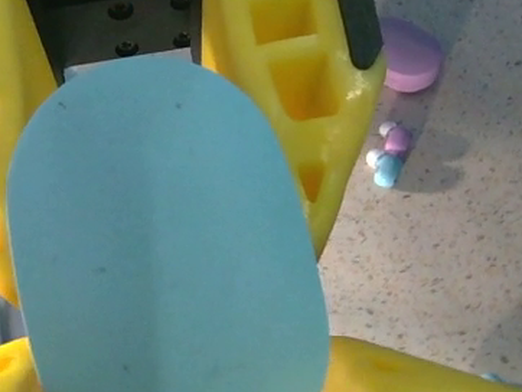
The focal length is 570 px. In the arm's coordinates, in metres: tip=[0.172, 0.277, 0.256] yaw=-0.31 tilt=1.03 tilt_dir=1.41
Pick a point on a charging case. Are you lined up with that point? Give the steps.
Charging case: at (165, 281)
Spot straight below the gripper: (189, 366)
Gap right in the image ≈ 0.004 m
Gap up in the image ≈ 0.005 m
Image right, in the arm's axes = (cos(yaw), sin(yaw)) = (cos(-0.31), sin(-0.31)) = (0.952, -0.305)
Image up, in the arm's axes = (-sin(yaw), cos(yaw)) = (0.305, 0.952)
Move = gap right · image right + gap up · image up = 0.004 · (0.952, -0.305) + 0.005 · (0.305, 0.952) = (0.005, 0.004) m
New position = tip + move = (0.172, 0.277) + (0.005, 0.004) = (0.177, 0.281) m
Distance to move = √(0.005² + 0.004²) = 0.006 m
Lined up (within 0.02 m)? 0.006 < 0.02, so yes
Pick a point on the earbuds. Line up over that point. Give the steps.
Earbuds: at (388, 156)
Spot straight below the gripper: (189, 366)
Gap right in the image ≈ 0.076 m
Gap up in the image ≈ 0.167 m
Image right, in the arm's axes = (cos(yaw), sin(yaw)) = (cos(-0.31), sin(-0.31)) = (0.952, -0.305)
Image up, in the arm's axes = (-sin(yaw), cos(yaw)) = (0.305, 0.952)
Move = gap right · image right + gap up · image up = 0.076 · (0.952, -0.305) + 0.167 · (0.305, 0.952) = (0.123, 0.136) m
New position = tip + move = (0.172, 0.277) + (0.123, 0.136) = (0.295, 0.413) m
Distance to move = √(0.123² + 0.136²) = 0.183 m
Lined up before the move (within 0.02 m)? 0.183 ≥ 0.02, so no
